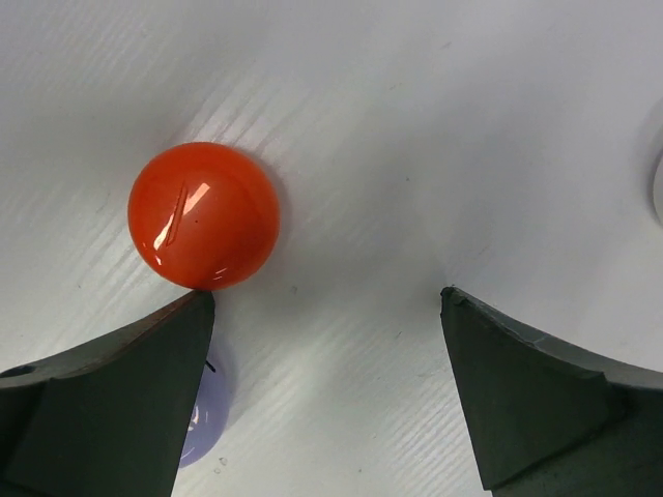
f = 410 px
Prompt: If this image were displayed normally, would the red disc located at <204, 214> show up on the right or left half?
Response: left

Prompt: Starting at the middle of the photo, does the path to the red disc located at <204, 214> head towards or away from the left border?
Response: towards

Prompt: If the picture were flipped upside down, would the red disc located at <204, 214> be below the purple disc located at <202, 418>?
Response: yes

